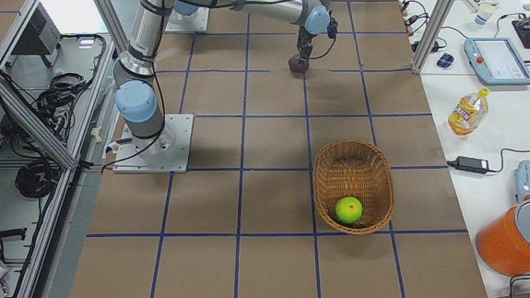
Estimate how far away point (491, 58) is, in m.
1.52
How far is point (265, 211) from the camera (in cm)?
110.1
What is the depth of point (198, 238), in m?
1.06
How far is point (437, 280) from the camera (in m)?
0.98
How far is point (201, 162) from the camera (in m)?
1.20
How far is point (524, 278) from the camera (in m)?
1.06
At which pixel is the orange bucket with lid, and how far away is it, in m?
(529, 236), 0.915 m
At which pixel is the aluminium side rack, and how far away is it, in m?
(45, 89), 2.261 m
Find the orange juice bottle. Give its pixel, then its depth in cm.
(468, 112), 126.1 cm
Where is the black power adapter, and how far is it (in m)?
(461, 162), 1.260 m
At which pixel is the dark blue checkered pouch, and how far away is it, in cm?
(445, 60), 152.7 cm
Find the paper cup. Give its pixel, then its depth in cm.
(486, 9), 162.6 cm
